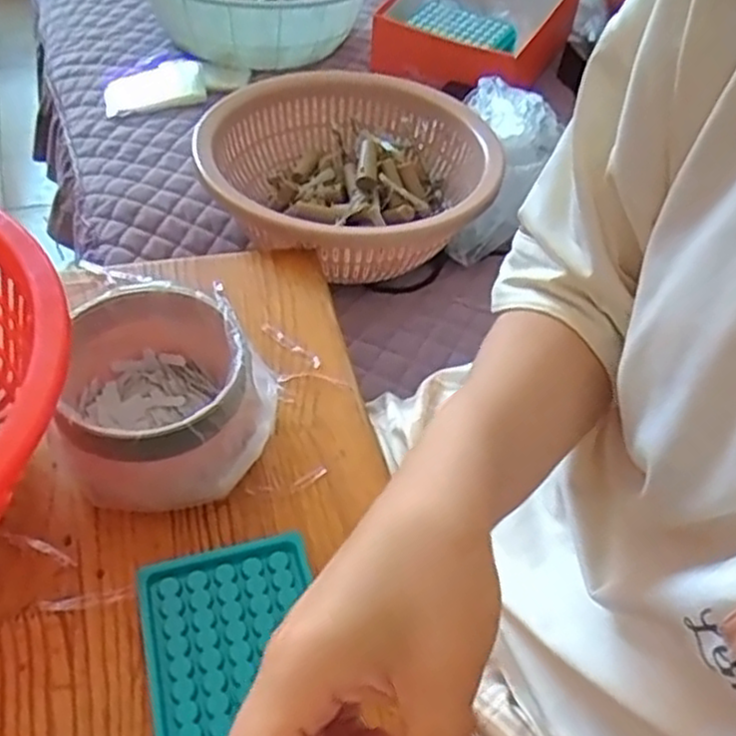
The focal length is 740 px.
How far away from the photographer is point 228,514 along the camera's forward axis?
1.509 feet

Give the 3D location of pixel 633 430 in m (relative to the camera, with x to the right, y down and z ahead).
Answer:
(0.117, 0.028, 0.328)

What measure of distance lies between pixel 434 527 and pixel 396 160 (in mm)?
574

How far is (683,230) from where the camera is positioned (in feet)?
0.935

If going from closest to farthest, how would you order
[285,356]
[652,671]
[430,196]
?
[652,671] < [285,356] < [430,196]

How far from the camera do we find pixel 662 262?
0.975 ft

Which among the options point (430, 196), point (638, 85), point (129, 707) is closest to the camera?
point (638, 85)

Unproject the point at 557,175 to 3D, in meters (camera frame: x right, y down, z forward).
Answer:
(0.092, -0.093, 0.359)

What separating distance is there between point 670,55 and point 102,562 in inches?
15.12

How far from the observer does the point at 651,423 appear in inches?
12.09

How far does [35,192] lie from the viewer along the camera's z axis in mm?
1454

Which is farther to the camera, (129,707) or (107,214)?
(107,214)

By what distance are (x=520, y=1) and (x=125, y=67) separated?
0.567 m

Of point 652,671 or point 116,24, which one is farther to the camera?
point 116,24

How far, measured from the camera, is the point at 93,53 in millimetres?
976

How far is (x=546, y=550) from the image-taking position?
0.399m

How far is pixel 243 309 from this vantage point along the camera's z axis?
0.569m

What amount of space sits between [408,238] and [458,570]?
1.388 feet

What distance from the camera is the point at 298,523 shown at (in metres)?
0.466

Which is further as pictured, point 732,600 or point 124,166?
point 124,166

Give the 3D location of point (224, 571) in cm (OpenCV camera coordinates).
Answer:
(-8.2, 11.7, 42.6)

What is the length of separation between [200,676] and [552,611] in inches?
7.30

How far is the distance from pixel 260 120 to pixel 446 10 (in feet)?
1.018
